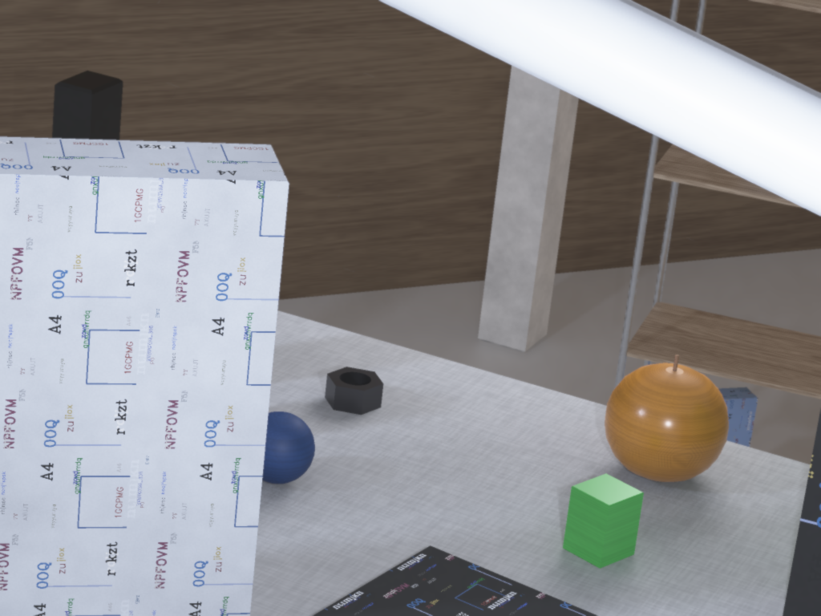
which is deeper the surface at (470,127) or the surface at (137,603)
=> The surface at (470,127)
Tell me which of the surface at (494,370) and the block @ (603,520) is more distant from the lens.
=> The surface at (494,370)
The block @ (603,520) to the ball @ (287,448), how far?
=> About 19 centimeters
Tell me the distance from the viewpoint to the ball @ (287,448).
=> About 145 centimeters
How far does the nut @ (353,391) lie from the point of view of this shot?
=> About 157 centimeters
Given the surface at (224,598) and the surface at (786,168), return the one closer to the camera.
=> The surface at (786,168)
